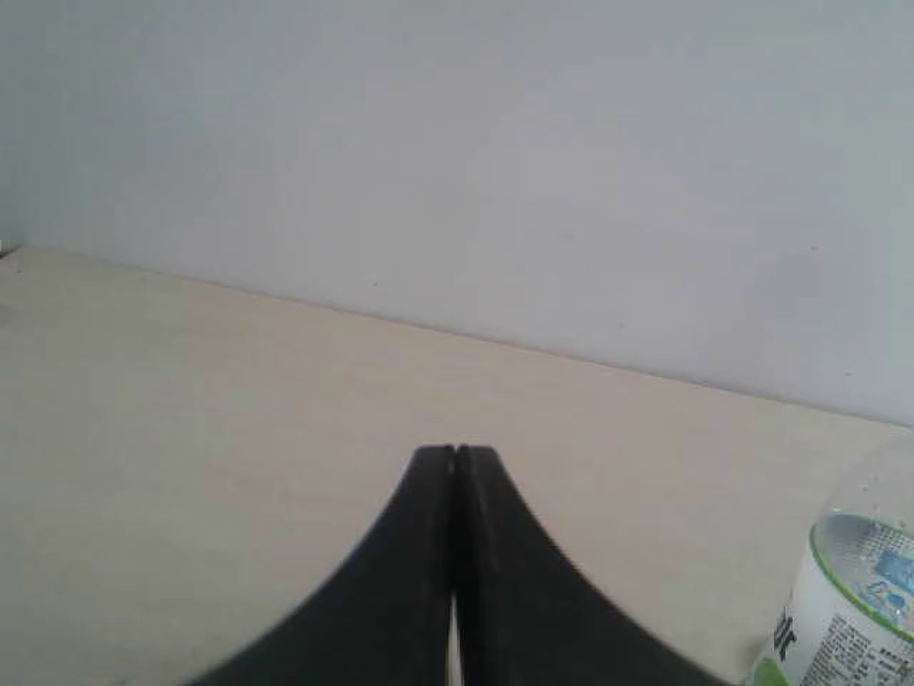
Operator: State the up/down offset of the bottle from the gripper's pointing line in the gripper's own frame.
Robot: Move 0.119 m down.
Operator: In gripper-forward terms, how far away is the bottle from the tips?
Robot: 0.096 m from the fingertips.
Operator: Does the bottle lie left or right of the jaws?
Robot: That's right.
